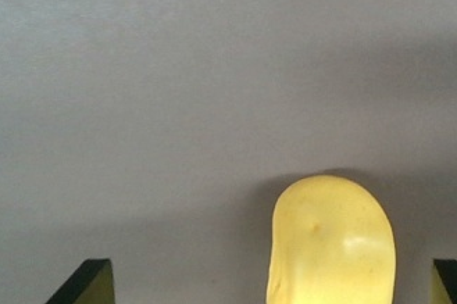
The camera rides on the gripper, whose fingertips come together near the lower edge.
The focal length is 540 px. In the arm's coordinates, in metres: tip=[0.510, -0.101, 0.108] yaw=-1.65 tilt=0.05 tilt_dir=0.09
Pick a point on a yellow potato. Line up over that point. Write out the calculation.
Yellow potato: at (332, 265)
Where the gripper would land: (285, 225)
Error right in the image ≈ 0.020 m
Error up in the image ≈ -0.014 m
Image right, in the arm's axes = (cos(yaw), sin(yaw)) = (cos(-1.65), sin(-1.65)) = (-0.079, -0.997)
Image up, in the arm's axes = (-sin(yaw), cos(yaw)) = (0.997, -0.079)
Move = error right * image right + error up * image up = 0.020 * (-0.079, -0.997) + (-0.014) * (0.997, -0.079) = (-0.016, -0.019) m
Target = tip + move = (0.510, -0.101) + (-0.016, -0.019) = (0.494, -0.120) m
Distance to move = sqrt((-0.016)^2 + (-0.019)^2) = 0.025 m
Lined up before the move (within 0.02 m)? 0.025 >= 0.02, so no
